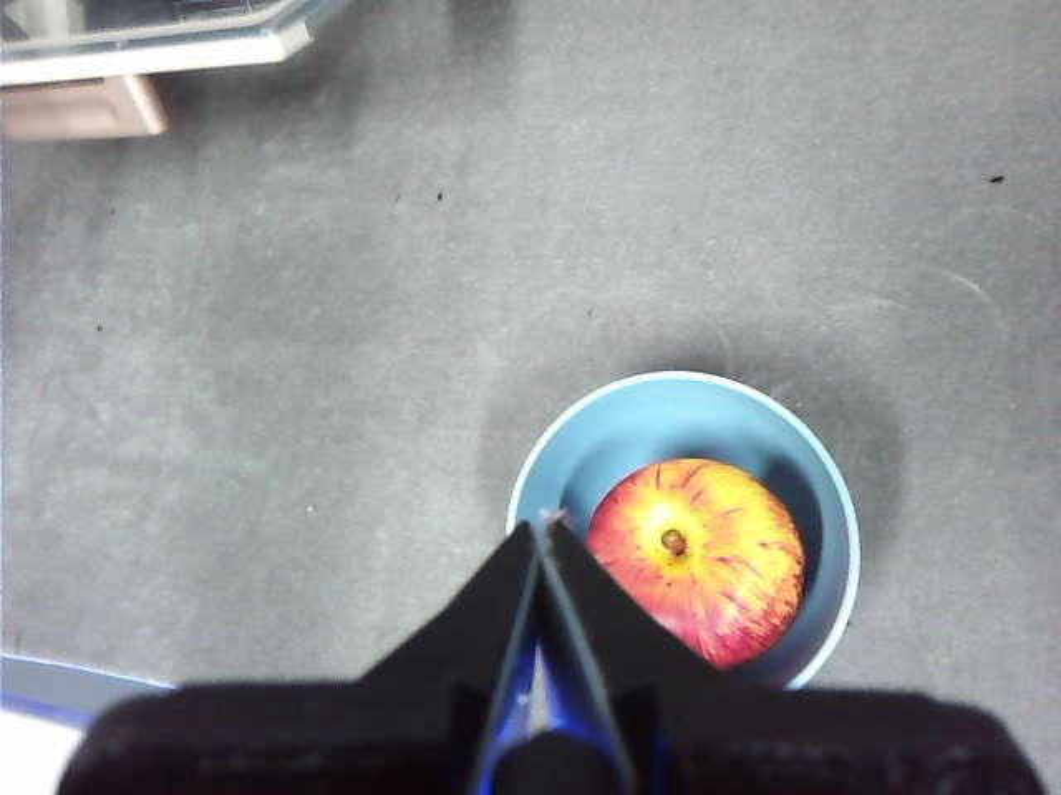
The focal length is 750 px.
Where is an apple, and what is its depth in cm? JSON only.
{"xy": [690, 534], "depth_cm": 25.1}
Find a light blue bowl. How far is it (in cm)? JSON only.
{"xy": [650, 418], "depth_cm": 30.7}
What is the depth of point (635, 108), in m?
0.362
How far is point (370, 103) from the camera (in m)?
0.411
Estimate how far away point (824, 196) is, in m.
0.327
